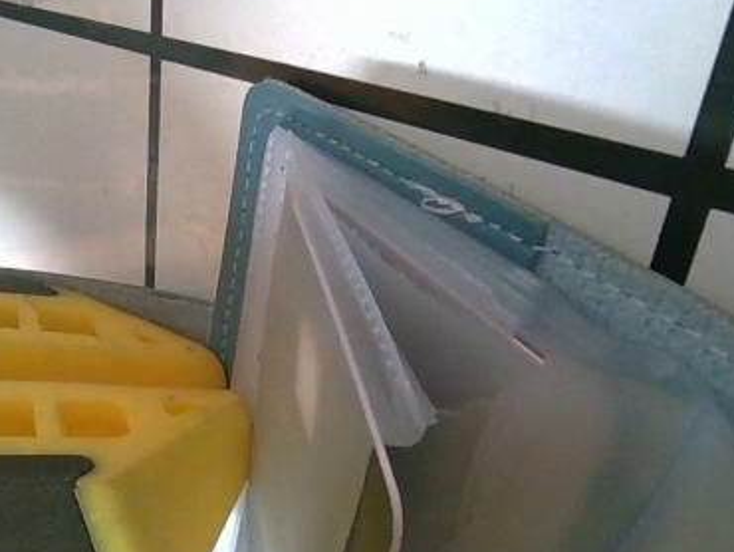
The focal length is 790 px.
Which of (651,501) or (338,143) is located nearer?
(651,501)

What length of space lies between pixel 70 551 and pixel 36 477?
1.2cm

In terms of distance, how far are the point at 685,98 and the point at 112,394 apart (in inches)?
3.30

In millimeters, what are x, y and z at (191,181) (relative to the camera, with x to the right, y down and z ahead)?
(-32, -17, 143)

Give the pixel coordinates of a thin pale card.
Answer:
[375,549]

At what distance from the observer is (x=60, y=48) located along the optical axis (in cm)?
17.1

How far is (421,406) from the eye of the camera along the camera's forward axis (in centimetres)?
9.1

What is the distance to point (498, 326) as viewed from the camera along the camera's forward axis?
91 millimetres

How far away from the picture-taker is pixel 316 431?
10.1cm

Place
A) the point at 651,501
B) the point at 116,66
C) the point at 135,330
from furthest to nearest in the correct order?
the point at 116,66
the point at 135,330
the point at 651,501

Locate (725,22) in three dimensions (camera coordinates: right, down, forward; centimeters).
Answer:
(3.2, -2.3, 7.8)

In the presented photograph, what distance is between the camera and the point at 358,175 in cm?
10.5

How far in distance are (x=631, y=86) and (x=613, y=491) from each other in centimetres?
4.1

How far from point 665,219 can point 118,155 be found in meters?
0.114

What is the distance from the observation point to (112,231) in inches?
6.61

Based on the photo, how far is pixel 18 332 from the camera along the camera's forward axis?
0.123 m

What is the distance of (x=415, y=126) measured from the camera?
10.5 cm

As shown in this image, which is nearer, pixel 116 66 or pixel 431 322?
pixel 431 322
